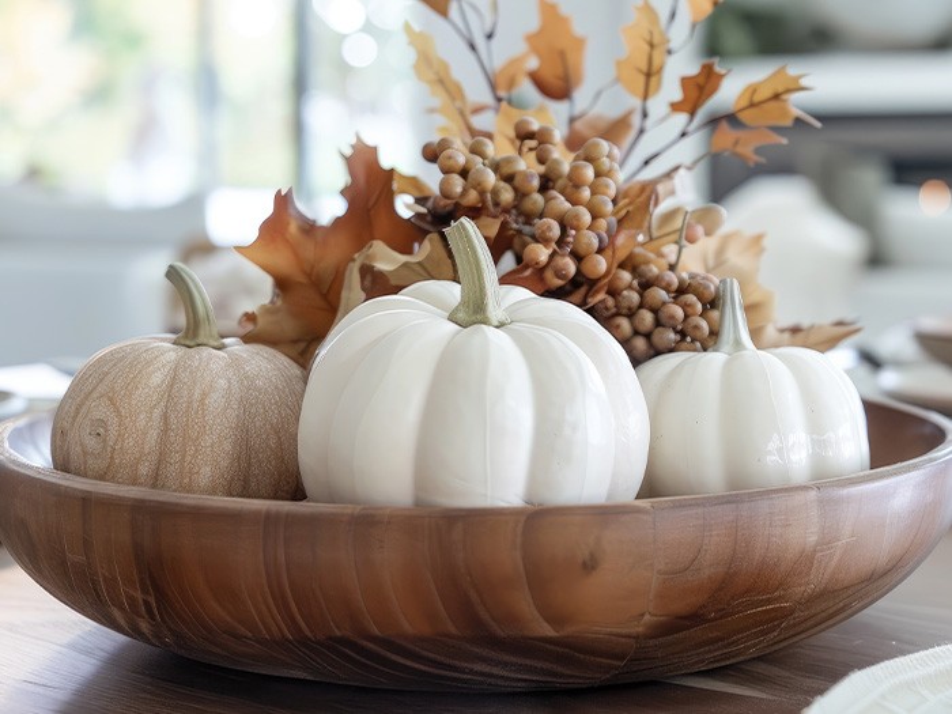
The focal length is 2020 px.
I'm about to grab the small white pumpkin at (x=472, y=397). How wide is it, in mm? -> About 121 mm.
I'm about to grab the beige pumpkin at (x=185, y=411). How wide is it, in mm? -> It's about 94 mm across.
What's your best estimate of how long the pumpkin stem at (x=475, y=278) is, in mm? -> It measures roughly 40 mm.
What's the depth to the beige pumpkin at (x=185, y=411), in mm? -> Somewhere near 776 mm.
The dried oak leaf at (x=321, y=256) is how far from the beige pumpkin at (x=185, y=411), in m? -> Estimated: 0.129 m.
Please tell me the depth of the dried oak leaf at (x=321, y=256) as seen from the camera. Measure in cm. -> 87.8 cm from the camera.
